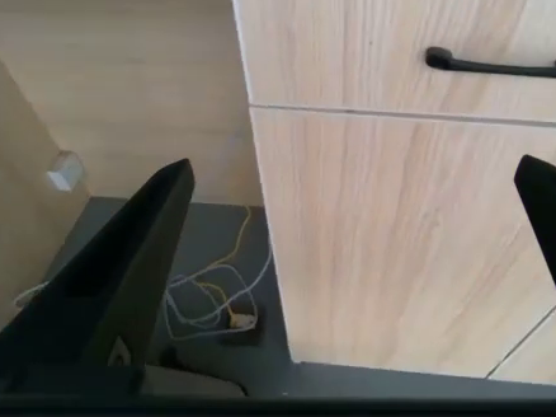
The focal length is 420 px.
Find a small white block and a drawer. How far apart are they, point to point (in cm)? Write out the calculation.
Small white block: pixel (65, 174), depth ≈ 127.0 cm
Drawer: pixel (342, 29), depth ≈ 33.5 cm
Offset across the image ≈ 82.6 cm
Depth offset = 127.0 − 33.5 = 93.5 cm
Distance = √(offset across the image² + depth offset²) = √(82.6² + 93.5²) = 124.8 cm
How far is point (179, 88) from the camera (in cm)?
106.4
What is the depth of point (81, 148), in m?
1.28
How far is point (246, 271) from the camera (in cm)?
122.5
